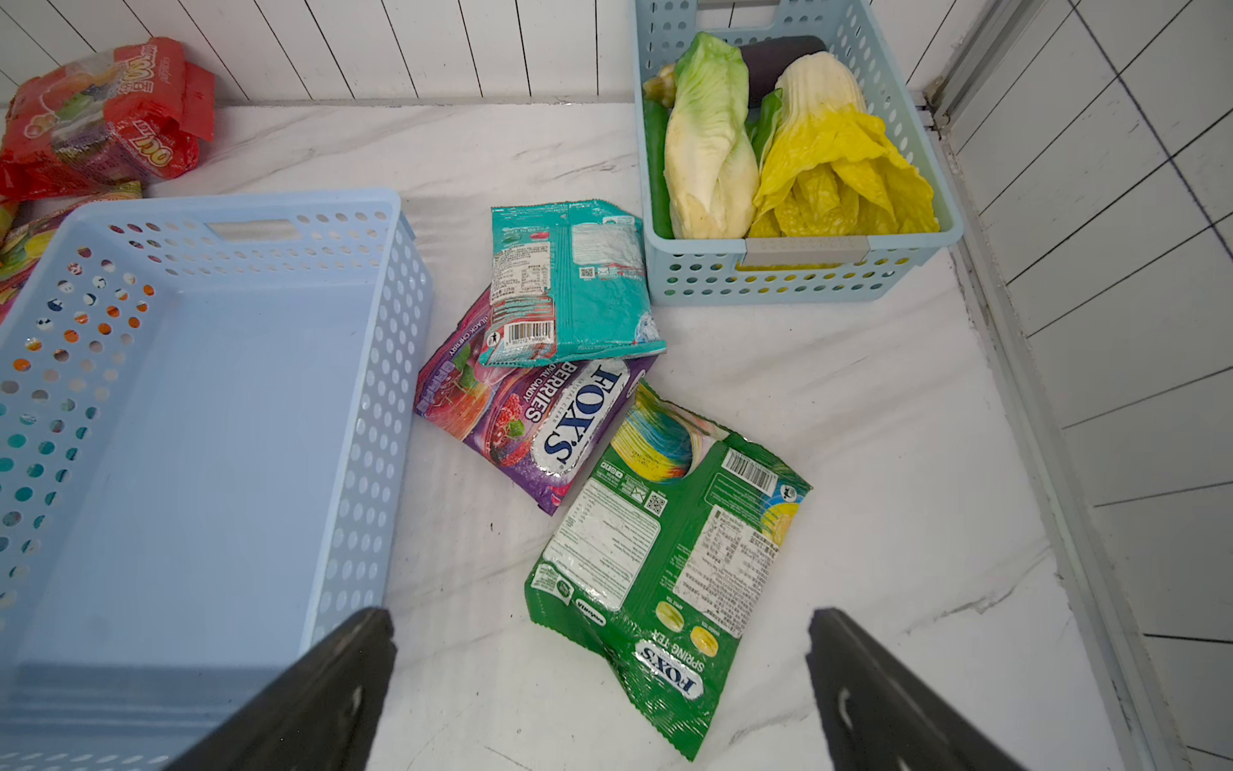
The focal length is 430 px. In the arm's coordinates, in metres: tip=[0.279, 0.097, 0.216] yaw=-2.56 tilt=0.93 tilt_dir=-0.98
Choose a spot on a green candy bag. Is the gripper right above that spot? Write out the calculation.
Green candy bag: at (666, 567)
Spot straight below the gripper: (607, 622)
Offset right in the image ≈ 0.038 m
Offset up in the image ≈ 0.029 m
Image right, in the arm's axes = (cos(yaw), sin(yaw)) = (cos(-2.56), sin(-2.56)) = (-0.836, -0.549)
Image up, in the arm's axes = (-sin(yaw), cos(yaw)) = (0.549, -0.836)
Move = offset right × image right + offset up × image up = 0.038 × (-0.836, -0.549) + 0.029 × (0.549, -0.836) = (-0.016, -0.045) m
Target = tip + move = (0.279, 0.097) + (-0.016, -0.045) = (0.263, 0.052) m
Distance to move = √((-0.016)² + (-0.045)²) = 0.048 m
Lined up (within 0.02 m)? 0.048 ≥ 0.02, so no
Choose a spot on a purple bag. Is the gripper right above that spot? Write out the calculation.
Purple bag: at (535, 427)
Spot straight below the gripper: (607, 622)
Offset right in the image ≈ -0.050 m
Offset up in the image ≈ 0.115 m
Image right, in the arm's axes = (cos(yaw), sin(yaw)) = (cos(-2.56), sin(-2.56)) = (-0.836, -0.549)
Image up, in the arm's axes = (-sin(yaw), cos(yaw)) = (0.549, -0.836)
Move = offset right × image right + offset up × image up = -0.050 × (-0.836, -0.549) + 0.115 × (0.549, -0.836) = (0.105, -0.069) m
Target = tip + move = (0.279, 0.097) + (0.105, -0.069) = (0.384, 0.028) m
Distance to move = √(0.105² + (-0.069)²) = 0.126 m
Lined up (within 0.02 m)? 0.126 ≥ 0.02, so no
